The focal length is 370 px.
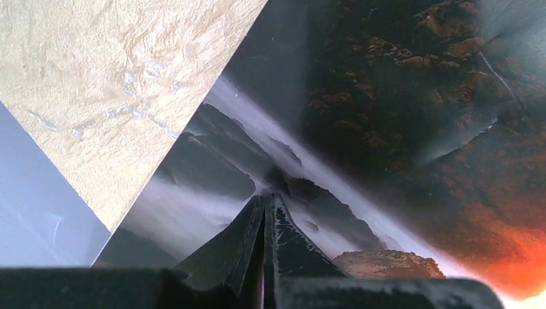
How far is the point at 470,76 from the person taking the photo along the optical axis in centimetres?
9.9

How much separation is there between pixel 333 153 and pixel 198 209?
7.2 centimetres

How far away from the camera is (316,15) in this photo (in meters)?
0.102

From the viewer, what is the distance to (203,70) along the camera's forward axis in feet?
0.414

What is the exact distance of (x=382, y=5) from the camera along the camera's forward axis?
3.76 inches

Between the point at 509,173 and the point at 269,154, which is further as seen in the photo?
the point at 269,154

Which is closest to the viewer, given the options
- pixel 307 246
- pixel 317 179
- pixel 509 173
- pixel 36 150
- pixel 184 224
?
pixel 307 246

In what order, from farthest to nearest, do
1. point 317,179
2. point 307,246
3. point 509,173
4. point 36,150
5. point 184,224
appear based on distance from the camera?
point 36,150 → point 184,224 → point 317,179 → point 509,173 → point 307,246

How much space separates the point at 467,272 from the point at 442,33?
0.306 feet

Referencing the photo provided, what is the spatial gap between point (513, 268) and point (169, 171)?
137mm

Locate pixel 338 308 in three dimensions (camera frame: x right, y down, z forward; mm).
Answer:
(5, 13, 31)

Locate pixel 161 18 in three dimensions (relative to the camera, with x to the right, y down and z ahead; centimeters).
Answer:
(-3.6, -4.4, 12.0)

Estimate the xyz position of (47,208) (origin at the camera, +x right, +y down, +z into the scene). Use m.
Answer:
(-0.133, 0.032, 0.225)

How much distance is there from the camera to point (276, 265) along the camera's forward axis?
3.10 inches

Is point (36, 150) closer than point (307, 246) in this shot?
No

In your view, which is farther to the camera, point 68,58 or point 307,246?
point 68,58

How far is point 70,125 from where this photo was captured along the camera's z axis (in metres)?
0.163

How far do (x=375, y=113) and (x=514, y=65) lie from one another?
39 millimetres

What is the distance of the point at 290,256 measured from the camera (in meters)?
0.084

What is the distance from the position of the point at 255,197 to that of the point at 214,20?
6.4 cm

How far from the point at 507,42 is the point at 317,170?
7.0 cm

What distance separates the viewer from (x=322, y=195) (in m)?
0.140

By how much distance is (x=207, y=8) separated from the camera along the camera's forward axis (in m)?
0.113
